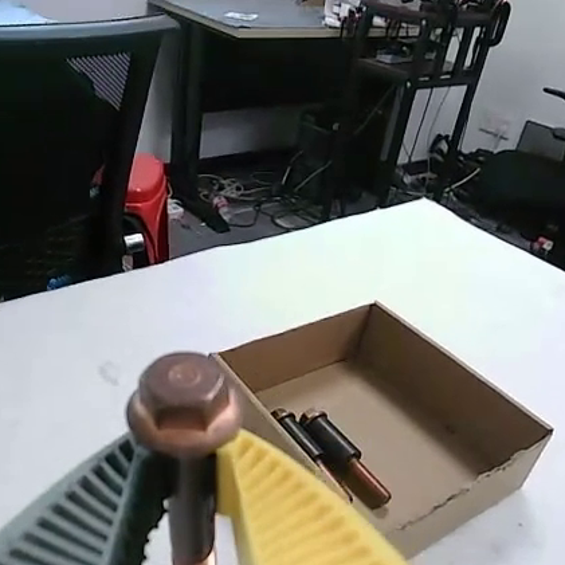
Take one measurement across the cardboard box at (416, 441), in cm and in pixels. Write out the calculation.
Real span: about 16.6 cm
Opposite edges: (281, 334), (494, 504)
Span in the image = sqrt((494 - 281)^2 + (504 - 334)^2) = 273 px
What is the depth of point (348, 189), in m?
2.683
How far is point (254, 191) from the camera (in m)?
2.776
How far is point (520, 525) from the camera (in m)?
0.359
